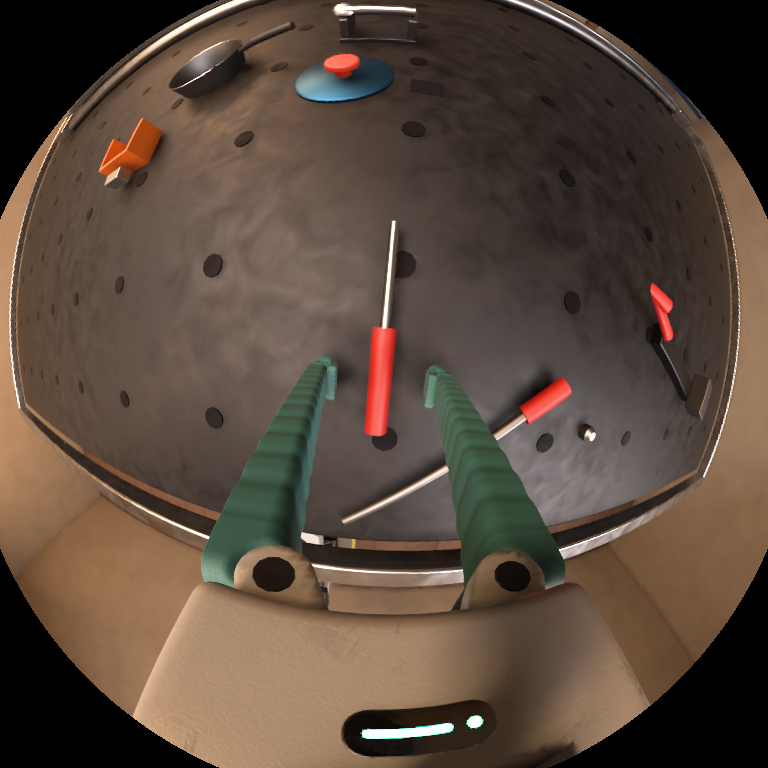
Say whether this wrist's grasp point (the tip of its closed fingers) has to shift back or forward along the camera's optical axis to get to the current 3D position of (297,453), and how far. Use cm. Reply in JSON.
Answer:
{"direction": "back", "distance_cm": 20.5}

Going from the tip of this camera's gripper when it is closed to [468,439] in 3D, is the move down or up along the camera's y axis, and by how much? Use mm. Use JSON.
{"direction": "down", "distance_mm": 33}

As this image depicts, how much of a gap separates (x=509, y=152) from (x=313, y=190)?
302 mm

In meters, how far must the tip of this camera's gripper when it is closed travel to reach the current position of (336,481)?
0.17

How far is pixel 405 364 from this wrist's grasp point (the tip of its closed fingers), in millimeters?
38

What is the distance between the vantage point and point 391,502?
1.134ft

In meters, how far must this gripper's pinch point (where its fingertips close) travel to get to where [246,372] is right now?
0.19

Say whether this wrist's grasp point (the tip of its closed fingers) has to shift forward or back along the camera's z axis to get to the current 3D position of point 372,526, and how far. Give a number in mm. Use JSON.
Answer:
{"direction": "forward", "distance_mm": 76}

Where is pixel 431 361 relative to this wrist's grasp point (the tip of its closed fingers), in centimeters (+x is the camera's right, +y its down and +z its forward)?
(6.3, -2.4, 1.0)

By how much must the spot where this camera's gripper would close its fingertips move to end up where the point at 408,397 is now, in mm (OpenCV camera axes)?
(35, 22, 21)

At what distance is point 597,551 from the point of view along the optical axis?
67.02 inches

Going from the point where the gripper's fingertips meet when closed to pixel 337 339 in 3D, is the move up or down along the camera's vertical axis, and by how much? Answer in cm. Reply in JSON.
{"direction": "up", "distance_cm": 5.0}

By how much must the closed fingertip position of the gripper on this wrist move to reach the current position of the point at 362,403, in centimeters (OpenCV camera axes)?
(-2.4, 3.0, 2.2)

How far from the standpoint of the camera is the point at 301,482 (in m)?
0.09

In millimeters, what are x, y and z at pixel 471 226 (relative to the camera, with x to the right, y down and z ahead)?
(114, -204, 269)

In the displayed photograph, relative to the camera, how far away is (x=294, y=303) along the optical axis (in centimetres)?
29.1

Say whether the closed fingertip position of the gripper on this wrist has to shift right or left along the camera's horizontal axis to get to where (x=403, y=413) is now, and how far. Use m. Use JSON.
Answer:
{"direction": "right", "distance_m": 0.029}

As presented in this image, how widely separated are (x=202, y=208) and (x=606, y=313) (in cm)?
67.1

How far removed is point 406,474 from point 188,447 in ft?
1.24

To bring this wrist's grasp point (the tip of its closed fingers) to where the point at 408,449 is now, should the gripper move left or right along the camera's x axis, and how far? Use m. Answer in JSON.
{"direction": "right", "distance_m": 0.038}
